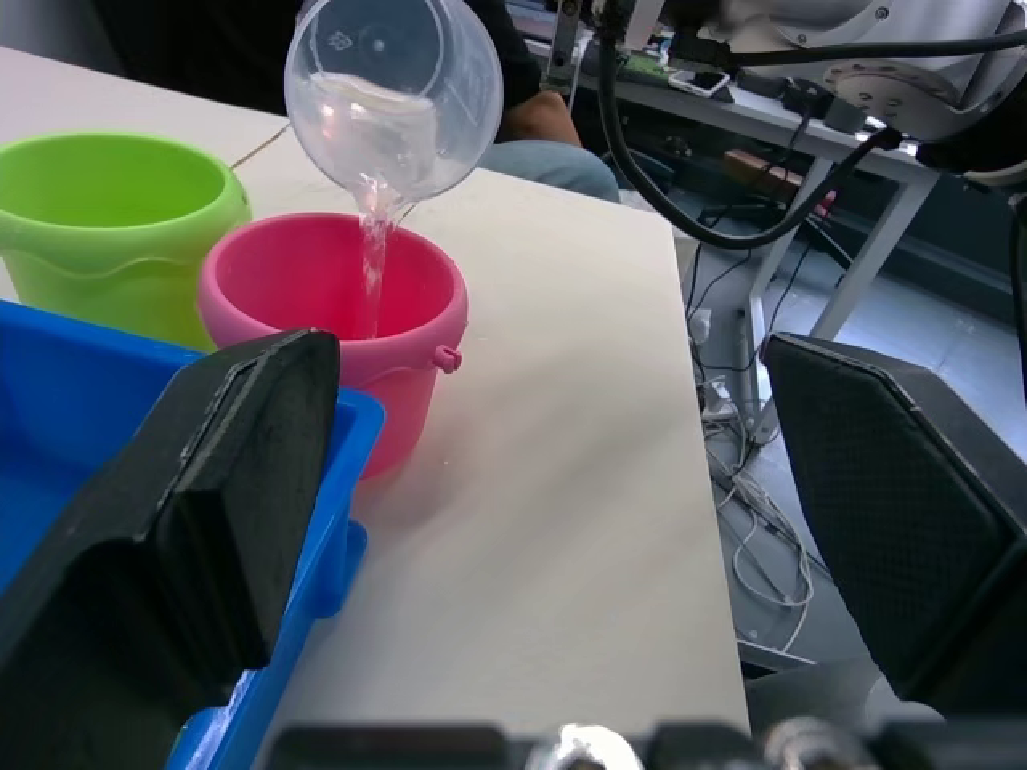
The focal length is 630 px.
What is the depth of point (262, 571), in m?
0.067
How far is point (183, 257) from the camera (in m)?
0.270
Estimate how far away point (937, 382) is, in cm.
7.1
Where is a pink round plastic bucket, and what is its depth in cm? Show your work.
Location: (283, 273)
Edge pixels: (247, 225), (433, 390)
Span in the image = sqrt((433 - 247)^2 + (390 - 225)^2) = 249 px
Real span ≈ 10.8 cm
Depth = focal length * real span / span in the image = 630 * 10.8 / 249 = 27.3 cm
